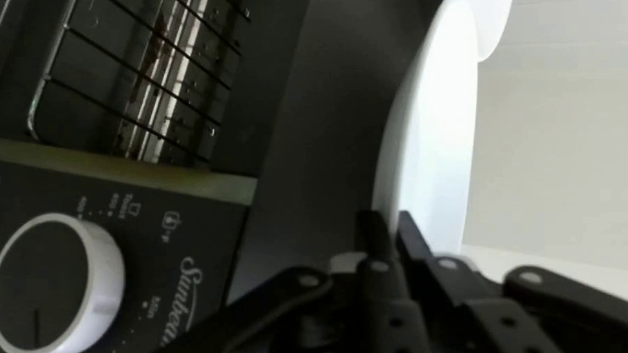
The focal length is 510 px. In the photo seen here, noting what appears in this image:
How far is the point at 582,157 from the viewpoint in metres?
0.889

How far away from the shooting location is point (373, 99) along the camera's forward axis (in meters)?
0.211

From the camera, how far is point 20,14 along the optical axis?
23.4 centimetres

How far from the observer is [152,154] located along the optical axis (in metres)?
0.271

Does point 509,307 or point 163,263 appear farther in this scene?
point 163,263

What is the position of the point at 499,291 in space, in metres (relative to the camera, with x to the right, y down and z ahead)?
(0.045, 0.028, 0.125)

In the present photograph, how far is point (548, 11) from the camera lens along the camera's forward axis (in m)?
0.947

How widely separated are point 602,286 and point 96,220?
27.39 inches

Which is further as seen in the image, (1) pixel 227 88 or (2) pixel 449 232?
(1) pixel 227 88

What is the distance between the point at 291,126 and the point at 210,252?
0.048m

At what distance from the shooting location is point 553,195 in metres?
0.874

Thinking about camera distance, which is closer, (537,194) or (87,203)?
(87,203)

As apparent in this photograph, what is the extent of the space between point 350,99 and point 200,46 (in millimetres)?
133

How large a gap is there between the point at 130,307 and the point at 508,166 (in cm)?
89.4

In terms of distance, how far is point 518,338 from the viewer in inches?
3.70

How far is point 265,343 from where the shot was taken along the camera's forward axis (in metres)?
0.102

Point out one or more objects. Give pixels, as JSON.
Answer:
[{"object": "glass plate", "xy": [436, 136]}]

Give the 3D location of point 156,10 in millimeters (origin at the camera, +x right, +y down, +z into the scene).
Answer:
(-81, -86, 260)
